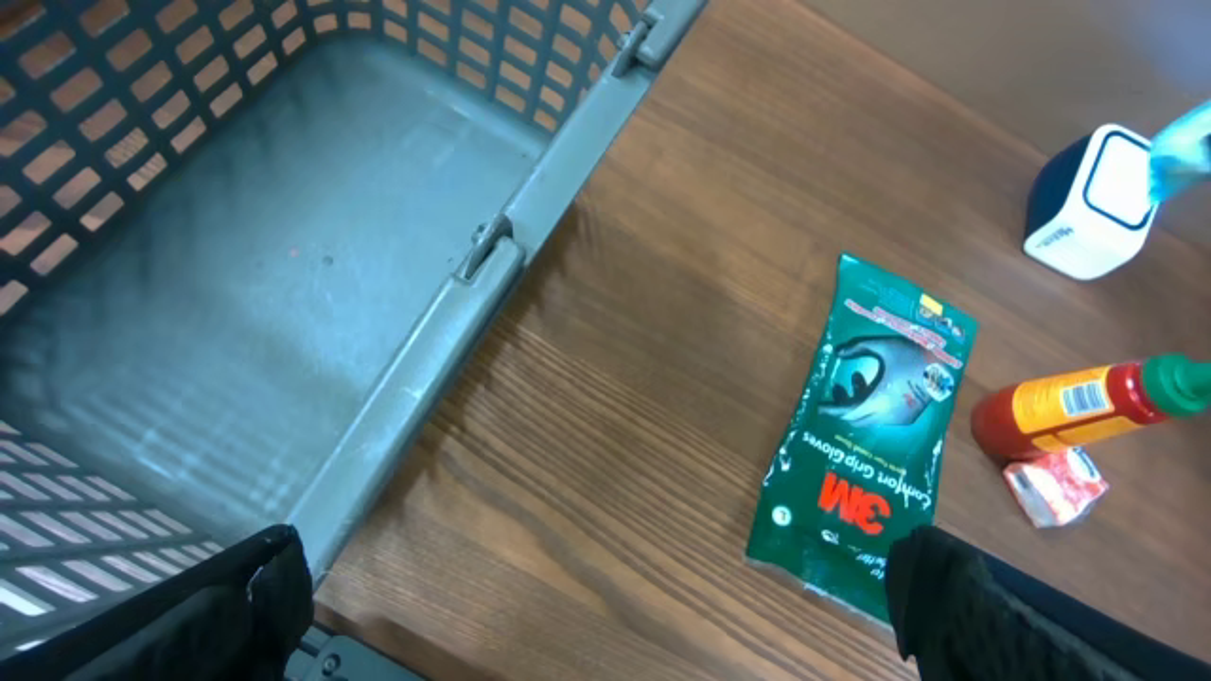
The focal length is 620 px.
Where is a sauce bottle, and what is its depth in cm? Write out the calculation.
Position in the image: (1056, 413)
Edges: (1084, 371), (1102, 438)
Size in pixels = √((1102 - 1084)² + (438 - 371)²) = 69 px
Actual size ≈ 5.0 cm
Distance = focal length × actual size / size in pixels = 620 × 5.0 / 69 = 44.9 cm
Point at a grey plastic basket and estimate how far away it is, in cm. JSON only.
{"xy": [296, 169], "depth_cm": 44.9}
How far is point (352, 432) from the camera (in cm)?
14.9
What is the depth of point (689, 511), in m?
0.449
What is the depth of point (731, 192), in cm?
56.0
